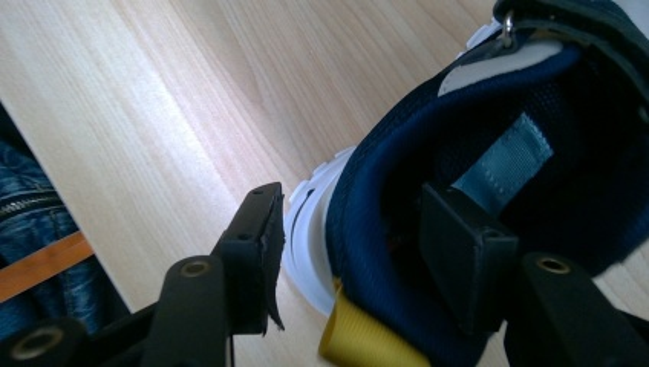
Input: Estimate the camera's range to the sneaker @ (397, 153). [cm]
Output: 10.0
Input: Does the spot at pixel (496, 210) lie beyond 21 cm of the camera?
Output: no
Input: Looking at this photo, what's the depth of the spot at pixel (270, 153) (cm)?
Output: 17.9
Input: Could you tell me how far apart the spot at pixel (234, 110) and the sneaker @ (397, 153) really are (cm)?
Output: 11.1
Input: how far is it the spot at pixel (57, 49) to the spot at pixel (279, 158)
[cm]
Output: 14.0
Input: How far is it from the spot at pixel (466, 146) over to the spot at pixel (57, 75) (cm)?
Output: 21.6
